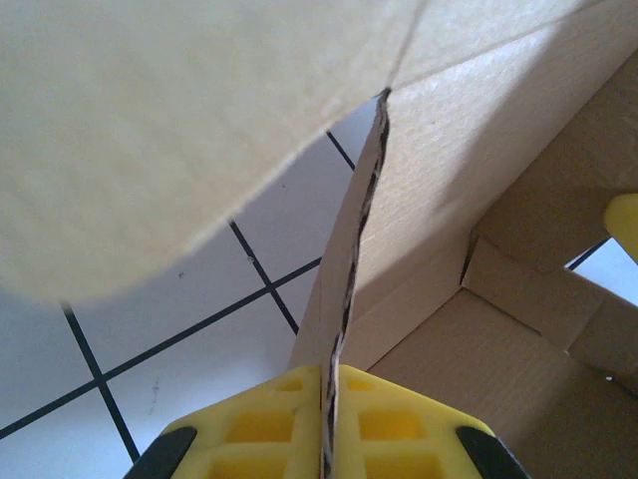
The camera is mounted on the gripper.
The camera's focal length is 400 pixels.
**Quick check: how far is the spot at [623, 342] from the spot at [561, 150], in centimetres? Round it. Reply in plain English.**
Roughly 13 cm.

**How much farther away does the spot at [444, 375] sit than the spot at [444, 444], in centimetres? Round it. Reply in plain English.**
Just about 18 cm.

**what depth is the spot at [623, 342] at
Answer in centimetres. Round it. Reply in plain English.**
The depth is 22 cm.

